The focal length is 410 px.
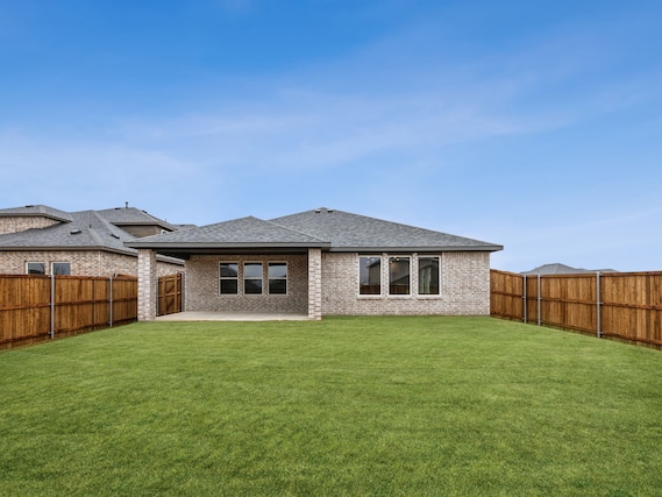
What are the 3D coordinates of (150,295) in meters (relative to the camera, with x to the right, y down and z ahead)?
(-6.80, 1.77, 15.54)

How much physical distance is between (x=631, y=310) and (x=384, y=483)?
10832 mm

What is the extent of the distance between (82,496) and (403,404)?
3461mm

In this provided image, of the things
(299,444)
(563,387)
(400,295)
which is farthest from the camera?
(400,295)

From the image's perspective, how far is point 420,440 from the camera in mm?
3996

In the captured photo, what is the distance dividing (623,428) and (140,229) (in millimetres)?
29255

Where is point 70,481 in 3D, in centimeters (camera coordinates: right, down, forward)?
(-207, 186, 329)

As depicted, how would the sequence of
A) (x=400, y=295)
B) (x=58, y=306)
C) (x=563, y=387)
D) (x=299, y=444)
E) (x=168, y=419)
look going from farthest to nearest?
(x=400, y=295), (x=58, y=306), (x=563, y=387), (x=168, y=419), (x=299, y=444)

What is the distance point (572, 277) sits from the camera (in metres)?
13.3

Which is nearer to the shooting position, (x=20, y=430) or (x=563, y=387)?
(x=20, y=430)

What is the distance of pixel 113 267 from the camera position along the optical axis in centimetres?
2106

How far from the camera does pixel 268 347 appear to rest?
946 centimetres

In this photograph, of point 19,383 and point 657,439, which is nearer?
point 657,439

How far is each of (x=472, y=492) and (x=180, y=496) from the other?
2163 mm

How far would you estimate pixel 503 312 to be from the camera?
17091mm

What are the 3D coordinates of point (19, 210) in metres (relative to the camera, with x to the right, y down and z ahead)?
(-19.31, -2.36, 25.69)

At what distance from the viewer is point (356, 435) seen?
4.12m

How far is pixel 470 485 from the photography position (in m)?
3.11

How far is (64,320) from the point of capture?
39.4 feet

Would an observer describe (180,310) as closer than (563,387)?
No

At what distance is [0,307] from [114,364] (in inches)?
178

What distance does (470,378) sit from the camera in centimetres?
641

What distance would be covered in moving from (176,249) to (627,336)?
49.4 ft
